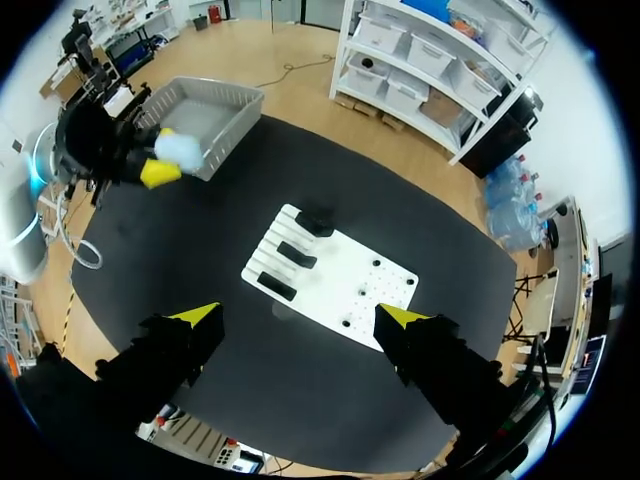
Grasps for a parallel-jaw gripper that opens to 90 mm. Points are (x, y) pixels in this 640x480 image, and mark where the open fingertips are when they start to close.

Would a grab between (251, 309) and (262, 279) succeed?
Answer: No

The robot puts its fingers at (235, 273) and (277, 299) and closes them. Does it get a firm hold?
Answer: No

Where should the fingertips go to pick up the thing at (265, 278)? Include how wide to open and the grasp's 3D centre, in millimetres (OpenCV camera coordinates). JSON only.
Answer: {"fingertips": [[271, 297], [283, 275]], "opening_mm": 42, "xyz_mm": [-49, 87, 338]}

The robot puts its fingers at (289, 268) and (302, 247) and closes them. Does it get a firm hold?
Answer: Yes

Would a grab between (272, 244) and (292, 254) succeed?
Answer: No

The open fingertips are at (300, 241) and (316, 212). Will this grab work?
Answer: Yes

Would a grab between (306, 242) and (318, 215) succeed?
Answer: Yes

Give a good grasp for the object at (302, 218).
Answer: [[306, 239], [319, 218]]

